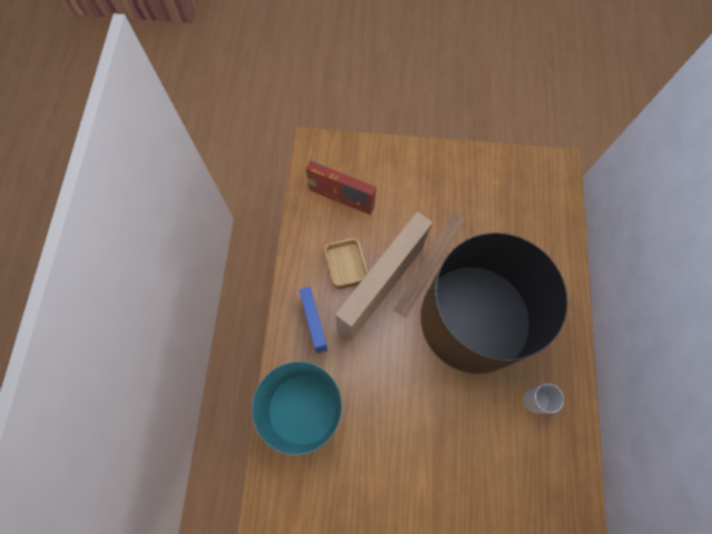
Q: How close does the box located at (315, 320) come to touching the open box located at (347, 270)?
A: roughly 48 mm
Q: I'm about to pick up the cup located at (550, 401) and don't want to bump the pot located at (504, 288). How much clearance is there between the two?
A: roughly 58 mm
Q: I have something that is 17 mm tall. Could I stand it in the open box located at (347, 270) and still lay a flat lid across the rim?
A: yes
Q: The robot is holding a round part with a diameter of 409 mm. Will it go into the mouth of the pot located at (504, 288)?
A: no
